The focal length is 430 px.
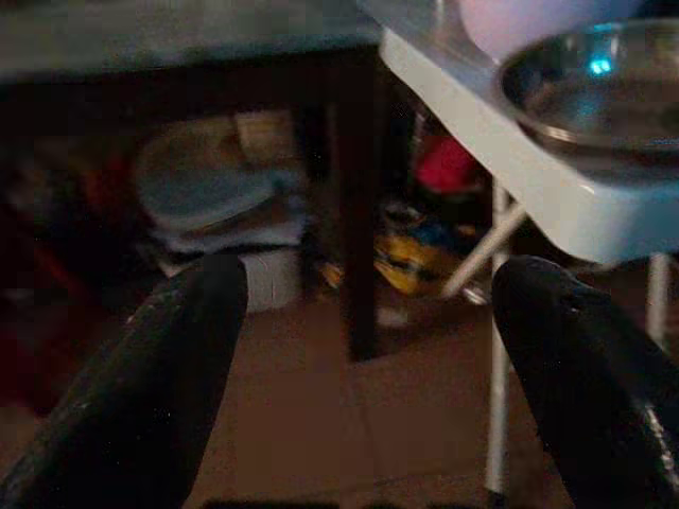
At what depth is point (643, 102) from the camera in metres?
0.264

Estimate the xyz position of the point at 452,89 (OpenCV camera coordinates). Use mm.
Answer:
(90, -134, 345)

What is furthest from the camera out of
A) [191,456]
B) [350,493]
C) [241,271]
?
[350,493]

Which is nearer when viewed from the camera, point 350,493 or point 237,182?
point 350,493

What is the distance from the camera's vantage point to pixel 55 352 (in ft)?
2.975

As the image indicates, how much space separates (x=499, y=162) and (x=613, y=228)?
3.55 inches

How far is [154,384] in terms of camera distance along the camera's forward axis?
6.1 cm

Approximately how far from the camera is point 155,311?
0.071 meters

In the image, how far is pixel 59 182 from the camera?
99.0 centimetres

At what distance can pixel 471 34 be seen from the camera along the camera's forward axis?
1.170ft

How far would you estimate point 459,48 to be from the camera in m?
0.402

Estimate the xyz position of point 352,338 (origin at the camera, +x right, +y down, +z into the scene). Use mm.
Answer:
(24, 172, 894)

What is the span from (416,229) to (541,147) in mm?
685

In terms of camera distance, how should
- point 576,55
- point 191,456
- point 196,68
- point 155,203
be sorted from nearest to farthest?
point 191,456 < point 576,55 < point 196,68 < point 155,203

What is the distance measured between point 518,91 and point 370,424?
2.318 ft

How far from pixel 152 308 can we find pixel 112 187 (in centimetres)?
108.2

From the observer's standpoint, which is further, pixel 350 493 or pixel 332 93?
pixel 350 493

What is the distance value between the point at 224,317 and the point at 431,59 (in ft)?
1.228

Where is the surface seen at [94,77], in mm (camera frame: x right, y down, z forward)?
(-261, -190, 454)

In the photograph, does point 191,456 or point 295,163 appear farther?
point 295,163

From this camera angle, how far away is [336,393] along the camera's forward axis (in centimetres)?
89.1

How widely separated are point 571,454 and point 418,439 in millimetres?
812

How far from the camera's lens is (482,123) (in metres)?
0.303
